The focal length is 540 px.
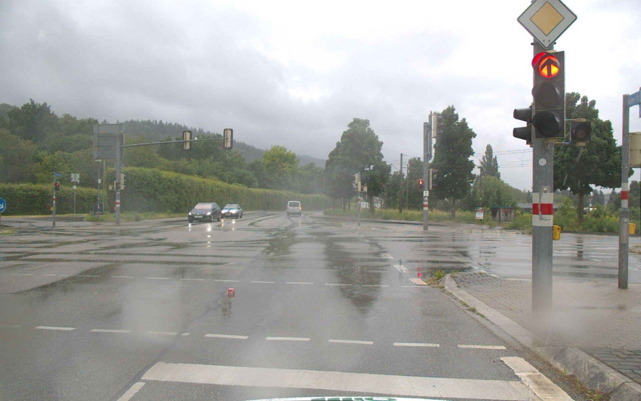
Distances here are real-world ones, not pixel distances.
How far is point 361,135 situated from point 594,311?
153ft

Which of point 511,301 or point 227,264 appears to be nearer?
point 511,301

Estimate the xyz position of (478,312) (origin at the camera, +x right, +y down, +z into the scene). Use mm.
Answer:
(2114, 1517, 7467)

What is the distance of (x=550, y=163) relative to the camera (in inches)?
1527

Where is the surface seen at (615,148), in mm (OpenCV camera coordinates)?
(21073, -3383, 39147)

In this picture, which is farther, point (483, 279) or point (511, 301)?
point (483, 279)

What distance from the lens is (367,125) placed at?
181ft

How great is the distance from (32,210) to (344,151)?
94.8ft

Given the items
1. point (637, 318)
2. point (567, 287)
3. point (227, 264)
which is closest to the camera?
point (637, 318)

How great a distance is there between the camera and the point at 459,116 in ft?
149

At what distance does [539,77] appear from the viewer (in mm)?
7514

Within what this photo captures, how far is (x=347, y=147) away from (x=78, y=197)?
2748 cm

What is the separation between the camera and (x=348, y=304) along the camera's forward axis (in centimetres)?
798

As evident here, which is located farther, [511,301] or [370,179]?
[370,179]

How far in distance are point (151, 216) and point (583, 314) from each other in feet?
130

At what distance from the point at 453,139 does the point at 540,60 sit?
38.2 meters

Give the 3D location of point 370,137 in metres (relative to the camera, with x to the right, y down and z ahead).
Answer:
(4.34, -5.54, 52.39)

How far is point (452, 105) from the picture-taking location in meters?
45.0

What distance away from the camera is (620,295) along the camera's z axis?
8.89 m

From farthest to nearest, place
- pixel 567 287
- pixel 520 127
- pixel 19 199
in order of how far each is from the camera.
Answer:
pixel 19 199 → pixel 567 287 → pixel 520 127

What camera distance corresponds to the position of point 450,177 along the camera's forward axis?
149 ft

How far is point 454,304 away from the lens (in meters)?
8.03

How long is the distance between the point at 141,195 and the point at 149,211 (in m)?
4.97
